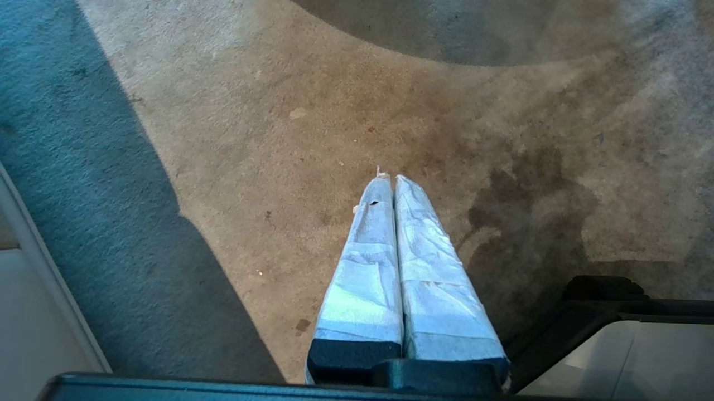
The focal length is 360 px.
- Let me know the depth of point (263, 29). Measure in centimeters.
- The camera is separated from point (263, 29) by 60.5 centimeters.
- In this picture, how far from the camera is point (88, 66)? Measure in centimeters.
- The camera is separated from point (88, 66) by 61.7 centimeters.
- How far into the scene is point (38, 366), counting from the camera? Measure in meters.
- The z-distance from the camera to point (38, 366) is 0.415 meters.
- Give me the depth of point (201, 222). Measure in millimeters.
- In this image, the depth of point (201, 222) is roughly 607 millimeters.
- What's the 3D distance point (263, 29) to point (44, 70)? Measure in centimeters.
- The segment joining point (263, 29) and point (44, 70) has a length of 38.9 centimeters.
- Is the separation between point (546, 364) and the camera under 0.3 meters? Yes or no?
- no
